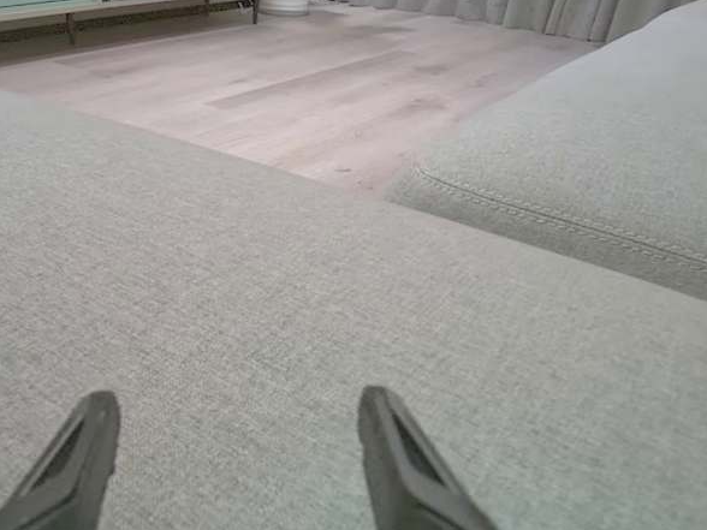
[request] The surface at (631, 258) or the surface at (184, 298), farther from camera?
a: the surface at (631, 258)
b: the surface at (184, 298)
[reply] a
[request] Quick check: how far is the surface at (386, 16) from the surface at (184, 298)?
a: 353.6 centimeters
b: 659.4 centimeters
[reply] a
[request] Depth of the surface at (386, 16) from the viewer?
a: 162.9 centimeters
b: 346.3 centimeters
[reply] b
